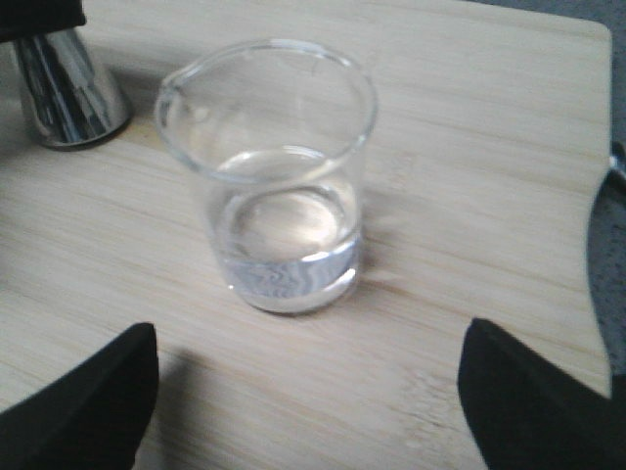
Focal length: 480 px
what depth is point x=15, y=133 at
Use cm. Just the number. 19.2
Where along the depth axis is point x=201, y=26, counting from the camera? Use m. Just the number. 0.236
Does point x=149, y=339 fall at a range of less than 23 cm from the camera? Yes
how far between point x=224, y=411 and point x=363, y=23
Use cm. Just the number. 18.9
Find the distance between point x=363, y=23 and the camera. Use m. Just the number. 0.233
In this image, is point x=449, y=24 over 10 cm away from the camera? Yes
